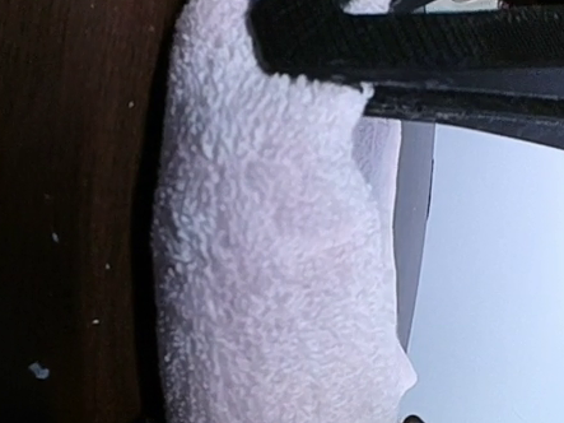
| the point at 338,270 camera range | 7.3cm |
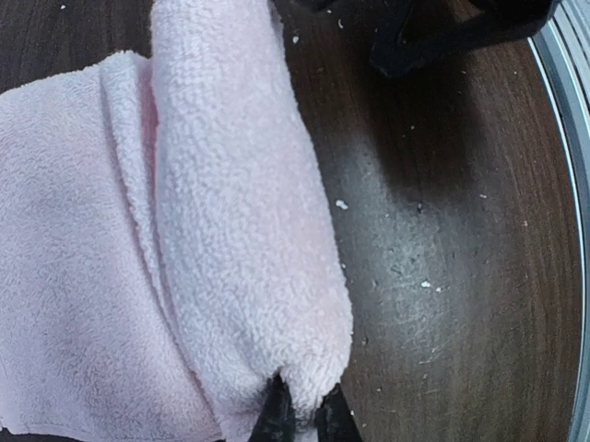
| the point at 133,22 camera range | 10.8cm |
